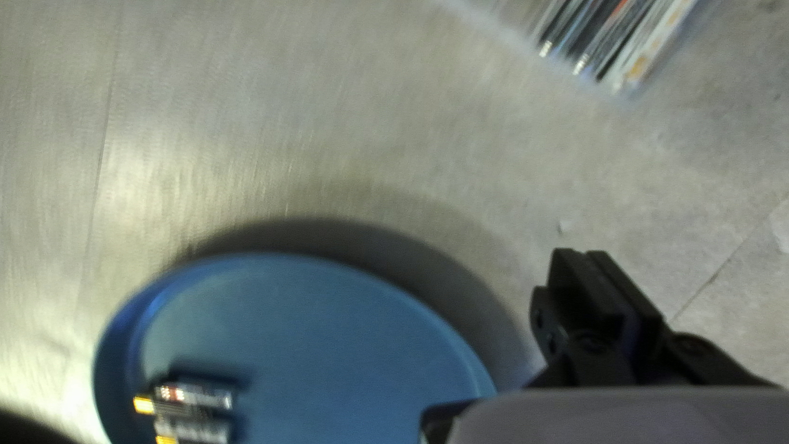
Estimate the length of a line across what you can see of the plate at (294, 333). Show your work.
Physical span ≈ 23.8 cm
Opposite edges: (93, 384), (491, 380)
Apparent span = √((491 − 93)² + (384 − 380)²) = 398 px
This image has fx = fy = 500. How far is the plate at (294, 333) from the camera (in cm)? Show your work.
Distance = focal length × physical span / apparent span = 500 × 23.8 / 398 = 29.9 cm
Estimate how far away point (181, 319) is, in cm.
29.7
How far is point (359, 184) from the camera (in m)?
0.25
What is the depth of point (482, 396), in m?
0.30
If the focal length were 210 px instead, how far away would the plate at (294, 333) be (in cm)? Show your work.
Distance = focal length × physical span / apparent span = 210 × 23.8 / 398 = 12.6 cm
